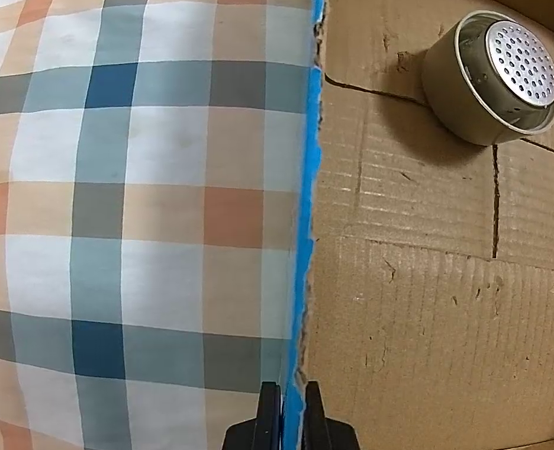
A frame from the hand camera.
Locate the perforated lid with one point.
(x=522, y=64)
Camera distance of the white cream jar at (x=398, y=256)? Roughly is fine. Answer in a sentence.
This photo doesn't show any white cream jar.
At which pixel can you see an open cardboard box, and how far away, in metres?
(x=460, y=308), 0.18m
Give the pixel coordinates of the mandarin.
The camera can't see the mandarin from here.
